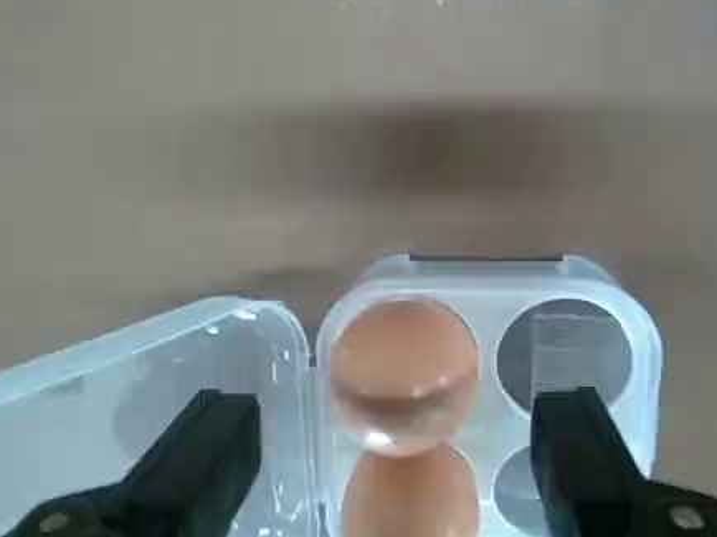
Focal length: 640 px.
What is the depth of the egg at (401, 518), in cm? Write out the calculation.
True size ≈ 4.0 cm
Opposite edges: (342, 518), (478, 518)
Size in pixels = 478 − 342 = 136 px
Depth = focal length × true size ÷ size in pixels = 640 × 4.0 ÷ 136 = 18.8 cm
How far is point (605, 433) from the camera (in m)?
0.110
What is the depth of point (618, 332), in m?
0.219
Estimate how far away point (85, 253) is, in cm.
22.5
